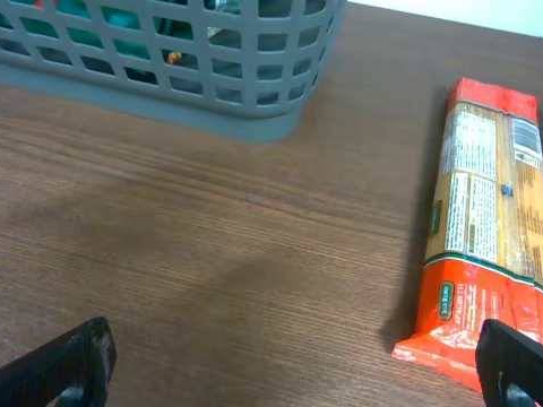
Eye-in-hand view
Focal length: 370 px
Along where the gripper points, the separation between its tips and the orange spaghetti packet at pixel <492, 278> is 105 mm.
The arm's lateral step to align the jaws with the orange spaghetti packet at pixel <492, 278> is 114 mm right.
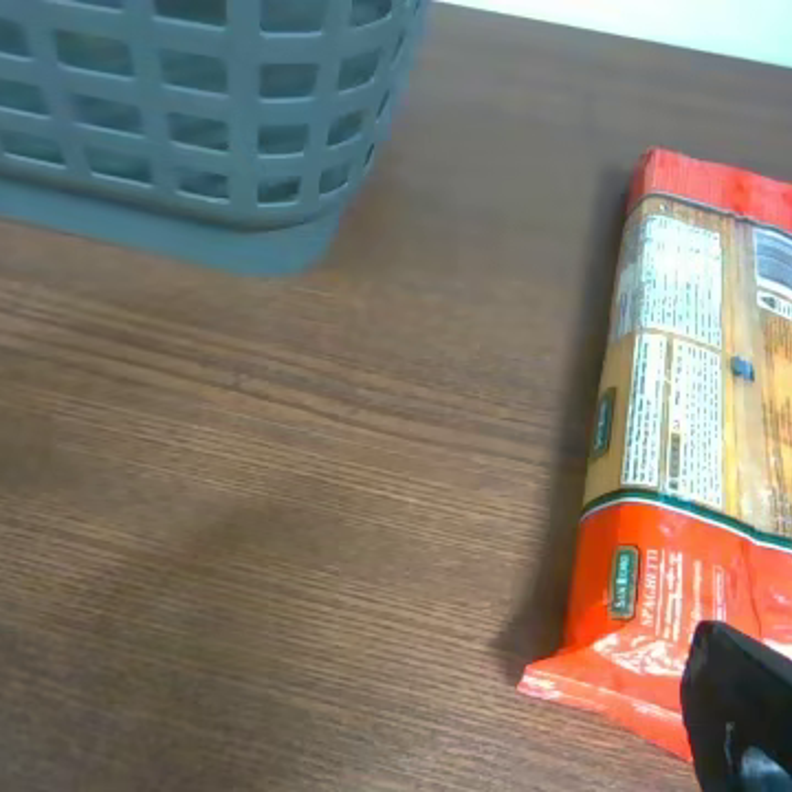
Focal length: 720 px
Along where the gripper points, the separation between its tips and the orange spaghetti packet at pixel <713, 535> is 106 mm.
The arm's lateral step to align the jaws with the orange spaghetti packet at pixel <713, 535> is 115 mm right.
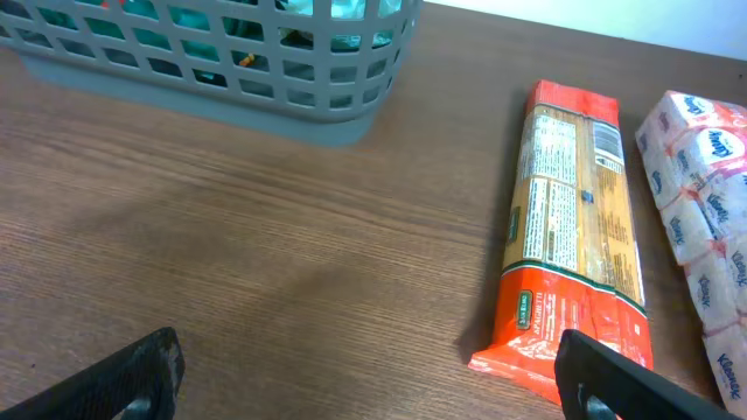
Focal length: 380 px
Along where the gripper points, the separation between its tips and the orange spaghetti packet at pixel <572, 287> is 105 mm.
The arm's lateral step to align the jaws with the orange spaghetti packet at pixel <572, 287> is 114 mm right.
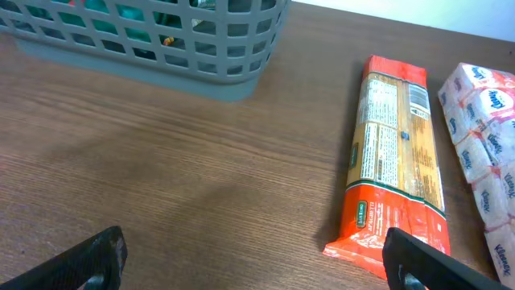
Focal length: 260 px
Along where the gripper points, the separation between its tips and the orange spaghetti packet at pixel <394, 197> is 106 mm.
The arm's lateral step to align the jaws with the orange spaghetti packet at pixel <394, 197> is 115 mm right.
